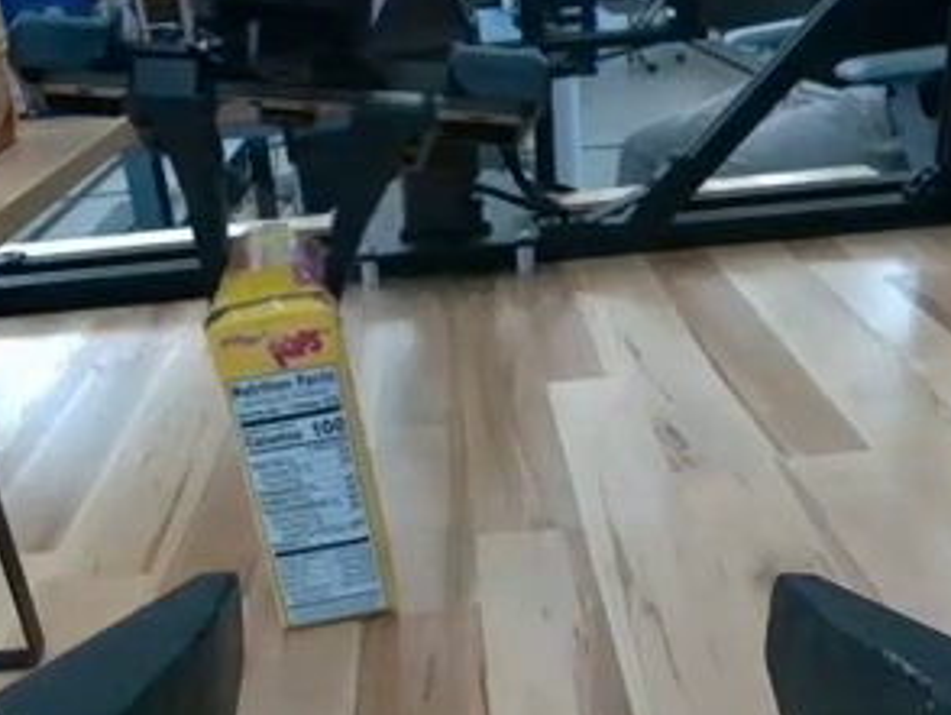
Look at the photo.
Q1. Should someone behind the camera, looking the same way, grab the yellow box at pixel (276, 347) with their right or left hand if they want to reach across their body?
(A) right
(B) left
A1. A

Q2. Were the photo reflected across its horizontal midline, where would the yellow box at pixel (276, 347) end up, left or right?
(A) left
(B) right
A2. A

